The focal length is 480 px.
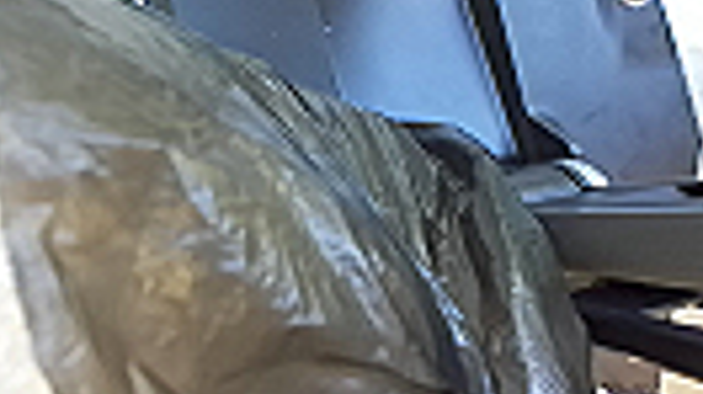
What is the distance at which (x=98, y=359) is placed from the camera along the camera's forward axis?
0.113 meters

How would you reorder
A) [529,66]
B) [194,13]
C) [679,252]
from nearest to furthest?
[679,252] → [194,13] → [529,66]

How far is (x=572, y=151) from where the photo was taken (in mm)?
511

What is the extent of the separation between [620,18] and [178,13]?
0.477 metres

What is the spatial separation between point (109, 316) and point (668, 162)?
61.2 centimetres

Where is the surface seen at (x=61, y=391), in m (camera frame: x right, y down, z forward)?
(-0.069, 0.047, 0.116)

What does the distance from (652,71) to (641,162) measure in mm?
111

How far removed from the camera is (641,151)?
53.9 cm

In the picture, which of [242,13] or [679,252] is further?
[242,13]

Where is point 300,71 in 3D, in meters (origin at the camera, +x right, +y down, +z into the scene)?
(-0.047, -0.117, 0.457)

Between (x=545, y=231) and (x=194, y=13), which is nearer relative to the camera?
(x=545, y=231)

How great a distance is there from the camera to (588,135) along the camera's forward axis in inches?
20.49

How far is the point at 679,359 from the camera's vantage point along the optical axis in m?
0.188

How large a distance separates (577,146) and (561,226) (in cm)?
34.3

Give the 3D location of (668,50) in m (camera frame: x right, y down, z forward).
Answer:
(0.374, -0.173, 0.564)

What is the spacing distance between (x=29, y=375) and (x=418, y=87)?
44.2cm

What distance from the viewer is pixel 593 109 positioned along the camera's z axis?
1.730 ft

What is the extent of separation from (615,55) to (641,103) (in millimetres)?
63

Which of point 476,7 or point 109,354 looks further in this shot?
point 476,7

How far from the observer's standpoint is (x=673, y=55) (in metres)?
0.563

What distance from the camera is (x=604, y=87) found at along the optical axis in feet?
1.756

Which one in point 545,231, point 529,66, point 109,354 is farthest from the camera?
point 529,66

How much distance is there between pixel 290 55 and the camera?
0.453 m
